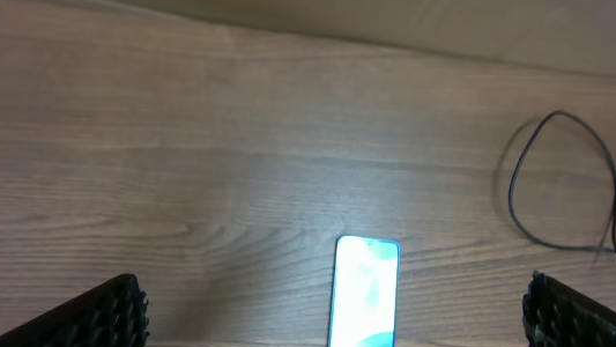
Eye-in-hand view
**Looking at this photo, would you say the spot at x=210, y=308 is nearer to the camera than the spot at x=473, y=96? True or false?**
true

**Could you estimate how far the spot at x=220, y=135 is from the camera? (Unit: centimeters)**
roughly 45.5 cm

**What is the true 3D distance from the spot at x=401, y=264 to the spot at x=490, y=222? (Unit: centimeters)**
roughly 13.5 cm

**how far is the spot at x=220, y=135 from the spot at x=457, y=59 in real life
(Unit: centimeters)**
roughly 34.5 cm

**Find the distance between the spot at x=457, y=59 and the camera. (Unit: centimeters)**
roughly 52.1 cm

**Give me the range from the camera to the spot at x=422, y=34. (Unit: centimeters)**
roughly 47.9 cm

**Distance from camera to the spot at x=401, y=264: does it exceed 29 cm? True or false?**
true

